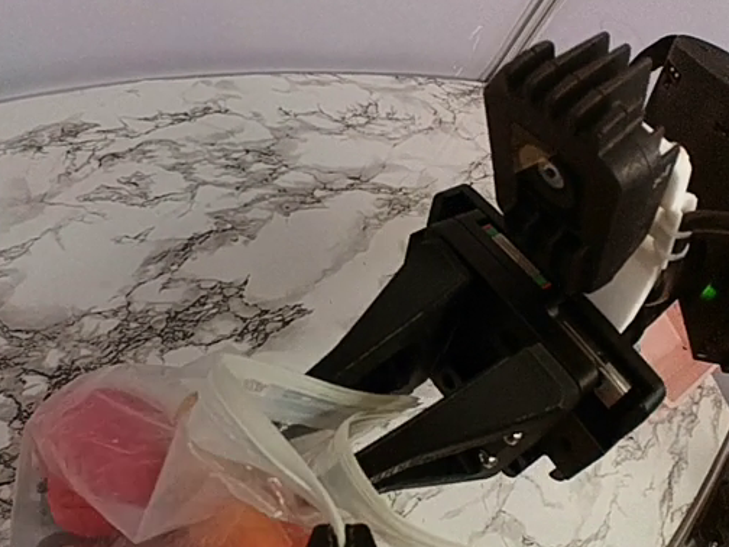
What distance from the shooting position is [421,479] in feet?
0.429

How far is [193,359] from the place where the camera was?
0.325 m

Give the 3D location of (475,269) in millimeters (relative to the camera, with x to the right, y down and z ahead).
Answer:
(32, -1, 139)

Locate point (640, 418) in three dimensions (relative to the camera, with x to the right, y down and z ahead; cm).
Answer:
(7.8, 4.0, 11.9)

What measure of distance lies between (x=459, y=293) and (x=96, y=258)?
1.004ft

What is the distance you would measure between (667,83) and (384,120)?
1.602 ft

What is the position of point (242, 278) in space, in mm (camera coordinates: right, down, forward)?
(-97, 4, 381)

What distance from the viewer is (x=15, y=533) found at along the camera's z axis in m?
0.202

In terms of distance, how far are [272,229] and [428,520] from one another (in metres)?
0.273

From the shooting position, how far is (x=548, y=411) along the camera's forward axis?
11.5 cm

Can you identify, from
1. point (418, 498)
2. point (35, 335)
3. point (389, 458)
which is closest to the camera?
point (389, 458)

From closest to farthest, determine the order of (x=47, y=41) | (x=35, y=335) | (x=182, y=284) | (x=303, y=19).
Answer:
(x=35, y=335)
(x=182, y=284)
(x=47, y=41)
(x=303, y=19)

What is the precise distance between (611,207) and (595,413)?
0.078 metres

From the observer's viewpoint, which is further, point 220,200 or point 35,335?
point 220,200

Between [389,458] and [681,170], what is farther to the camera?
[389,458]

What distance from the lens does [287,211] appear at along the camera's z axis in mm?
443

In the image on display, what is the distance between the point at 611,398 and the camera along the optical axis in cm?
12.5

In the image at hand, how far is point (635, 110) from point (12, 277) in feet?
1.253

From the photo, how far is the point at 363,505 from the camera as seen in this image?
11.2 centimetres

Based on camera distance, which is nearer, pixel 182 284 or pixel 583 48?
pixel 583 48

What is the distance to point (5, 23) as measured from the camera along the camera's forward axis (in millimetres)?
340

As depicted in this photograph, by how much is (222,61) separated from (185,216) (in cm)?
25.6

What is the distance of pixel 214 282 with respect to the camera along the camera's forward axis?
14.51 inches
